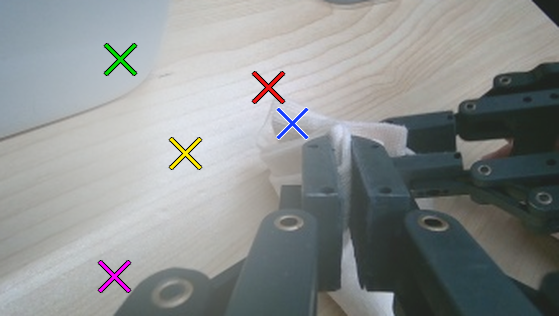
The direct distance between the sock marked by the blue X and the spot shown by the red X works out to 0.06 meters.
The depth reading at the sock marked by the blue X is 0.13 meters.
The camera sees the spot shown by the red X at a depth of 0.18 meters.
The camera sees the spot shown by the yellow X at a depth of 0.15 meters.
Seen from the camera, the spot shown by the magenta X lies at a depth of 0.12 meters.
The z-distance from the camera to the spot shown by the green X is 0.13 meters.
